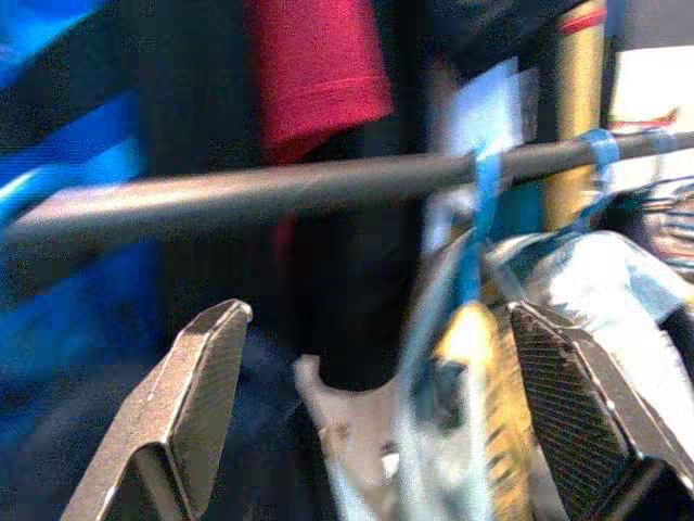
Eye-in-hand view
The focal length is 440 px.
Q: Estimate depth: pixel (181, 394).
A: 73 mm.
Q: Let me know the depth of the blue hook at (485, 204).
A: 258 mm.
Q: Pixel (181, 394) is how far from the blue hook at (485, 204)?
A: 220 mm.
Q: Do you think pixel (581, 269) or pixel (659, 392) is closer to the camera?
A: Pixel (659, 392).
